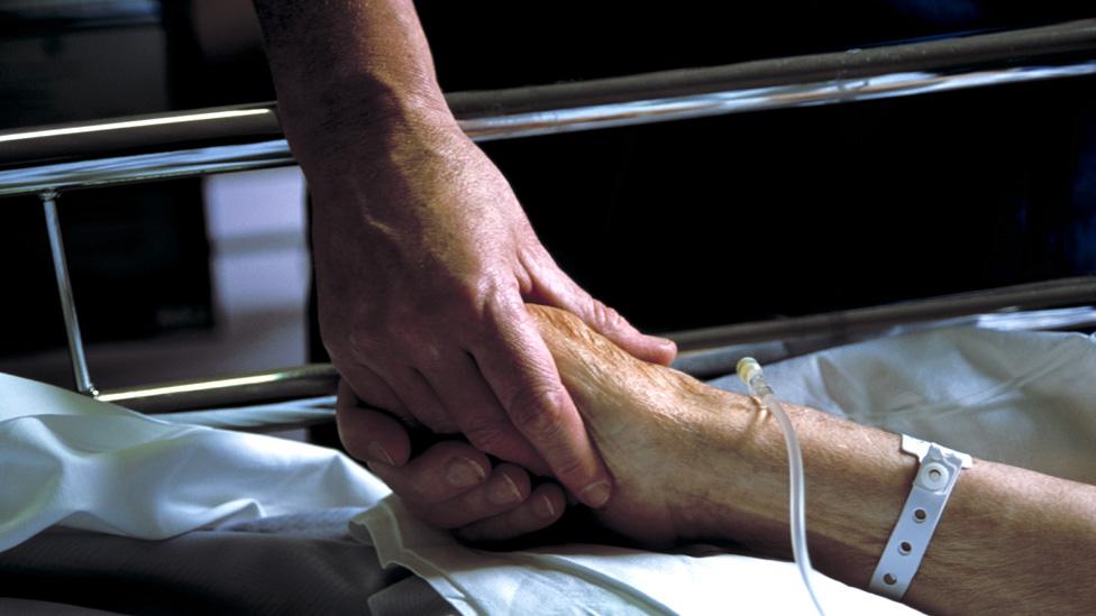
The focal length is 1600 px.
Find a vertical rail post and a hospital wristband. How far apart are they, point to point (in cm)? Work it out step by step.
Vertical rail post: at (67, 296), depth ≈ 71.9 cm
Hospital wristband: at (918, 515), depth ≈ 65.6 cm
Difference across the image ≈ 37.7 cm
Depth difference = 71.9 - 65.6 = 6.3 cm
Straight-line distance = √(difference across the image² + depth difference²) = √(37.7² + 6.3²) = 38.2 cm
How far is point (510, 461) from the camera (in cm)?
66.1
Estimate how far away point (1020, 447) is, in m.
0.724
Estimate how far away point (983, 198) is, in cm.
92.9
